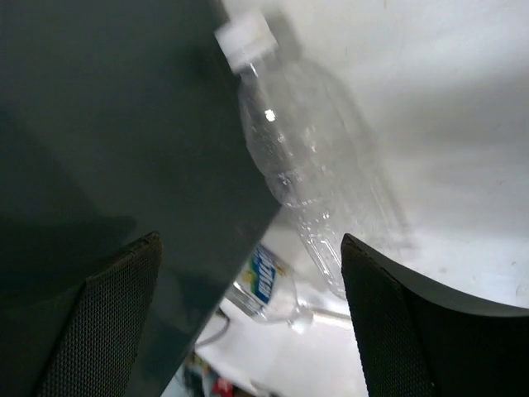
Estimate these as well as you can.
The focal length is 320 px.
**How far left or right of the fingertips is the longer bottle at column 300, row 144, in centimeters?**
Right by 3.4 cm

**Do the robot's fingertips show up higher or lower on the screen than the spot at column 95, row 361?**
Higher

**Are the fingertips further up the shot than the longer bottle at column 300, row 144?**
No

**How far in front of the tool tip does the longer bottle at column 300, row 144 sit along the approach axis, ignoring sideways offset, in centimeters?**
11.6 cm

